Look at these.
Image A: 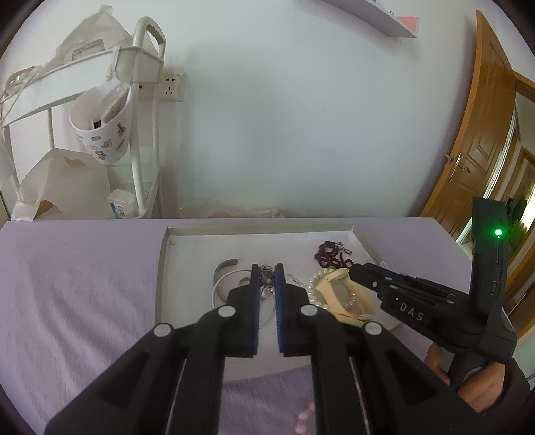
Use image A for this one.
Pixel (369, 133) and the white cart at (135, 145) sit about 76.0 centimetres from each other.
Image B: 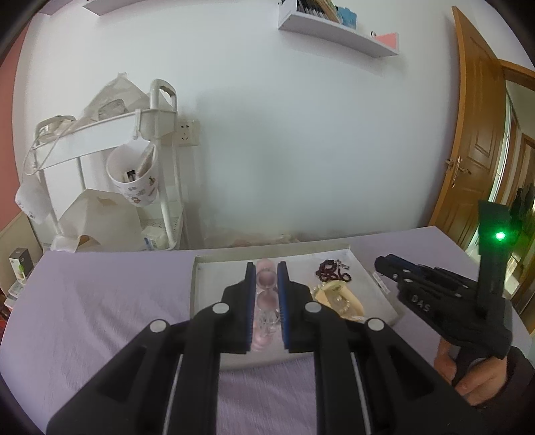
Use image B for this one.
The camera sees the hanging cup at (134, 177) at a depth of 28.8 centimetres.
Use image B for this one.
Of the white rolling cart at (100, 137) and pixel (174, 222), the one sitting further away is pixel (174, 222).
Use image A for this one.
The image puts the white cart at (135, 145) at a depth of 28.8 centimetres.
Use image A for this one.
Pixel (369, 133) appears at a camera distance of 68.5 centimetres.
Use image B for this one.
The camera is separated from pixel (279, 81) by 54.7 centimetres.
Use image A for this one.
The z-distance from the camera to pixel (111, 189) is 47.9 centimetres.
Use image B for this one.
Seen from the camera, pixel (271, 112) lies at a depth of 59.7 centimetres.
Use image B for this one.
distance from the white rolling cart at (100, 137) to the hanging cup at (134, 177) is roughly 12.8 centimetres
